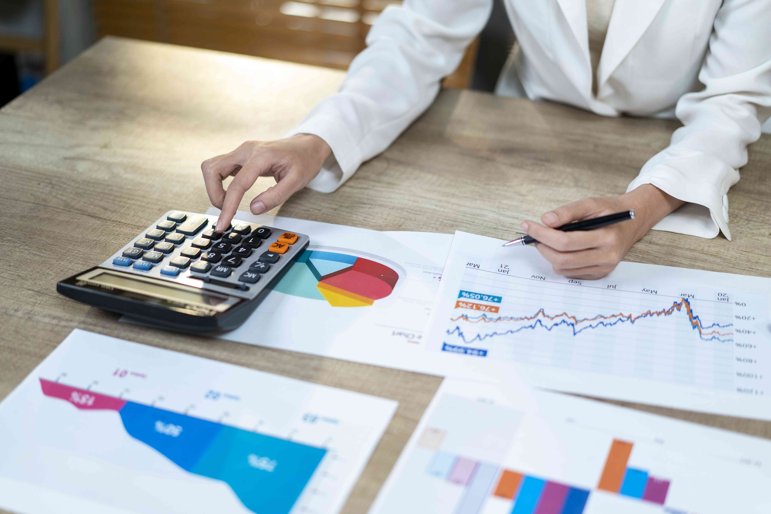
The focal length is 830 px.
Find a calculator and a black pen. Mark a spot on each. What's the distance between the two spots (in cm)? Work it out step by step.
Calculator: at (190, 273), depth: about 63.0 cm
Black pen: at (580, 226), depth: about 65.5 cm
Difference across the image: about 30.3 cm
Depth difference = 65.5 - 63.0 = 2.5 cm
Straight-line distance = sqrt(difference across the image^2 + depth difference^2) = sqrt(30.3^2 + 2.5^2) = 30.4 cm
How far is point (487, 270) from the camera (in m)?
0.668
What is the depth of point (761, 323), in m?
0.619
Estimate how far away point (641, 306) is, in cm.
63.3
